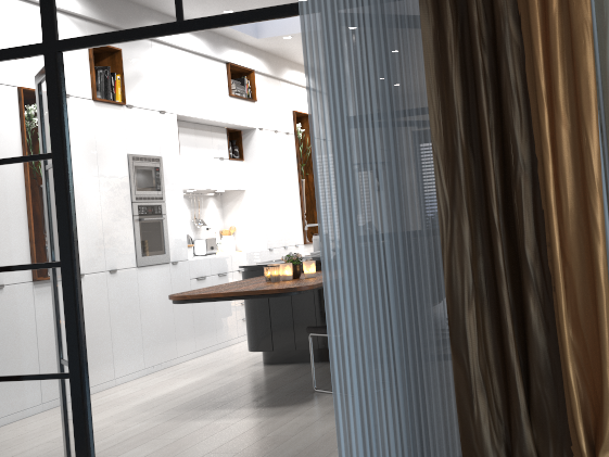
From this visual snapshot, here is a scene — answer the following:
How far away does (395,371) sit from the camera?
151 inches

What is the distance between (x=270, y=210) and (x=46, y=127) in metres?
7.02

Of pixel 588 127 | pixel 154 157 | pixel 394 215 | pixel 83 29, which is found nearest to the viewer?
pixel 588 127

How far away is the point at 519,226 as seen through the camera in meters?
3.54

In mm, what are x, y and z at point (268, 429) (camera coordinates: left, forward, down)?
(207, 5771, 1185)

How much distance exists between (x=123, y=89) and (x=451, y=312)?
570cm

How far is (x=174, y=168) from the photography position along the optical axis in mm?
9422

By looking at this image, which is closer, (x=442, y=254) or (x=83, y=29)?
(x=442, y=254)

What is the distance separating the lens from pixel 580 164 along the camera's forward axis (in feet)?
11.5

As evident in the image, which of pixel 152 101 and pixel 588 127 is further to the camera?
pixel 152 101

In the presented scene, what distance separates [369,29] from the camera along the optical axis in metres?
3.81

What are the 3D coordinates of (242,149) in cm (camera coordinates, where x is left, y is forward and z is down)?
(73, 1148, -94)

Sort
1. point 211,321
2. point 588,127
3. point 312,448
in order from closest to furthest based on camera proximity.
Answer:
point 588,127 < point 312,448 < point 211,321

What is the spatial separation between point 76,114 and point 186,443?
337 cm

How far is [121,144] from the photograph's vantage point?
855 cm

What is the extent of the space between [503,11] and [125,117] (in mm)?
5601

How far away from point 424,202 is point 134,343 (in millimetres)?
5246

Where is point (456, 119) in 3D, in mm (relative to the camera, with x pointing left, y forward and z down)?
(-571, 3573, -408)

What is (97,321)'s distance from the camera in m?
8.00

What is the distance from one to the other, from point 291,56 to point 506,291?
9081 millimetres

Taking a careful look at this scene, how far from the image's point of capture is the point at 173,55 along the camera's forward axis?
9.58 meters

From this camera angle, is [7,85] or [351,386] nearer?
[351,386]

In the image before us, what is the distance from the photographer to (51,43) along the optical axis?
15.1 feet
